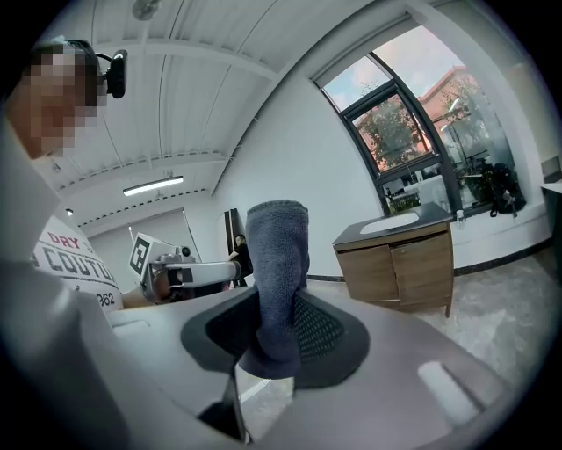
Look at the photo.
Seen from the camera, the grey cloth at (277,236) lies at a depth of 10 cm.
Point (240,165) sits 258 cm from the camera.
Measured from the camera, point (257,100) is 149 cm away.
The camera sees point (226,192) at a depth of 334 cm.
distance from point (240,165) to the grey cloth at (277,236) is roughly 285 cm
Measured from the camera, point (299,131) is 145 cm away.
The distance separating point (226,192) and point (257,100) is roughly 233 cm.
